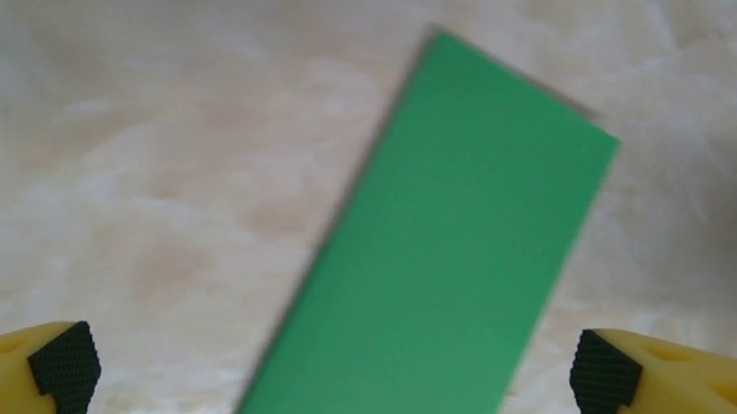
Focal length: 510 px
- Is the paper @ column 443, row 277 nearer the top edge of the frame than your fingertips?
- Yes
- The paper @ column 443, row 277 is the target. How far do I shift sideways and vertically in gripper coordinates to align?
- Right by 0.045 meters, down by 0.062 meters
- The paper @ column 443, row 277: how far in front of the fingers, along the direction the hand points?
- Approx. 0.100 meters
